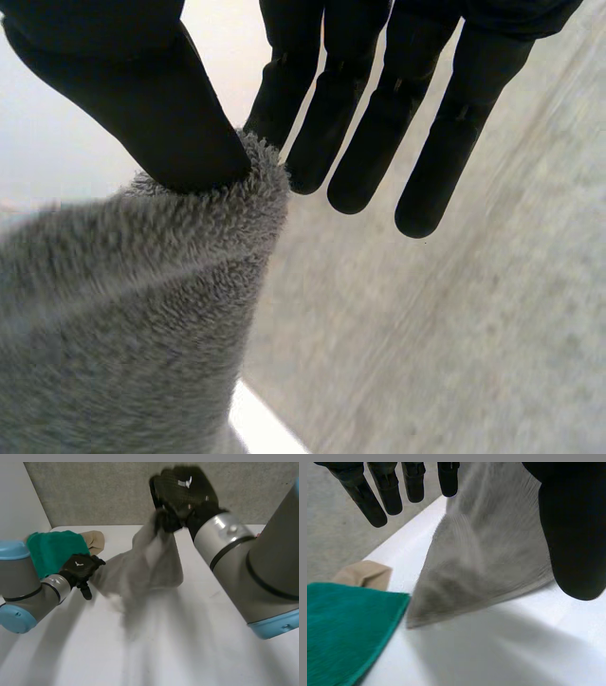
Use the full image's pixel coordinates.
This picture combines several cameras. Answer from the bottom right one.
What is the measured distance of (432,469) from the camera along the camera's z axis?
62.5 centimetres

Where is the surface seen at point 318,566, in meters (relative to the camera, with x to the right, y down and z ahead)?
(-0.329, -0.018, 0.482)

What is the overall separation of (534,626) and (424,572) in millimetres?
180

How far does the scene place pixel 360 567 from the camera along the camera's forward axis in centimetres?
39.0

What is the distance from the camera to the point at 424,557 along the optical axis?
13.18 inches

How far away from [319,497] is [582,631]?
23.16 inches

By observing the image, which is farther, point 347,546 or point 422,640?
point 347,546

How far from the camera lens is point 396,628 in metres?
0.219

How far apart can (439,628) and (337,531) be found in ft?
1.490

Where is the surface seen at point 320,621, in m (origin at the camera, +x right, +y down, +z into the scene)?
(-0.156, 0.055, 0.230)

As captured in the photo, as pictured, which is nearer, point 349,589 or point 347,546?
point 349,589

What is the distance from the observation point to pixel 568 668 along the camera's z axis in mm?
124

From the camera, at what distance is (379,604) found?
255 millimetres

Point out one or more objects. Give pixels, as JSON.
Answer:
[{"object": "grey towel", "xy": [491, 562]}]

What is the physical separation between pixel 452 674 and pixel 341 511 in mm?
526

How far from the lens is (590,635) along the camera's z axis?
0.133 m

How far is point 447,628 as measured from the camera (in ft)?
0.625

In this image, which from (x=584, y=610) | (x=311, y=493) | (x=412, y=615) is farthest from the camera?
(x=311, y=493)
